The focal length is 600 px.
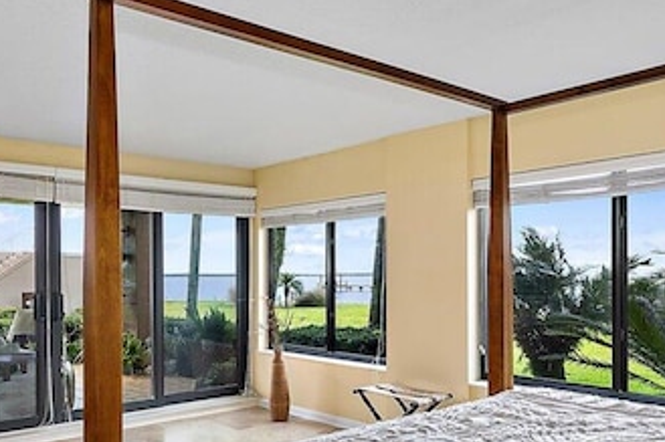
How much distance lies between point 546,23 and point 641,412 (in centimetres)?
164

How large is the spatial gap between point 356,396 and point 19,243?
119 inches

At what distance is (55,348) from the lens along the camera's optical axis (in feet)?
14.7

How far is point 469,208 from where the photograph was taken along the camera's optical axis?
14.6 feet

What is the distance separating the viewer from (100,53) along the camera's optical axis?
1.69 m

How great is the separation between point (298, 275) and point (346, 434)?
3.78 meters

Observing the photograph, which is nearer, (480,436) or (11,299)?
(480,436)

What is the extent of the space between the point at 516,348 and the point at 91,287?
11.3ft

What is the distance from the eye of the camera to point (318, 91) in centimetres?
374

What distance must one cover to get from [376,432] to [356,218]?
3424 millimetres

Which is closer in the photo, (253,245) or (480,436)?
(480,436)

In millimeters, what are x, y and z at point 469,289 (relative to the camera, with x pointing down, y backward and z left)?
(502, -4406, -928)

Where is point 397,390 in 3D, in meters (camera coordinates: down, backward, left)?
(1.24, -4.39, -0.45)

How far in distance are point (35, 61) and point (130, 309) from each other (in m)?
2.80

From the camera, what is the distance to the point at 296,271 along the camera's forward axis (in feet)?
18.9

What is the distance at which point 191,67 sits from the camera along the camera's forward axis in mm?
3205

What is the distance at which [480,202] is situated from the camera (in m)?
4.45

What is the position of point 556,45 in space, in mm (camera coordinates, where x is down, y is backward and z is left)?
(-793, -3157, -1009)

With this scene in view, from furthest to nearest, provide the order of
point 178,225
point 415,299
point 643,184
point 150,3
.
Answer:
1. point 178,225
2. point 415,299
3. point 643,184
4. point 150,3

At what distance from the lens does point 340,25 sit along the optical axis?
2780 millimetres

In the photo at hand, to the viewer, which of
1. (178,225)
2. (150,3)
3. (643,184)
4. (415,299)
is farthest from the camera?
(178,225)

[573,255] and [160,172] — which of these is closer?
[573,255]

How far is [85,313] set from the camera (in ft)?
5.23
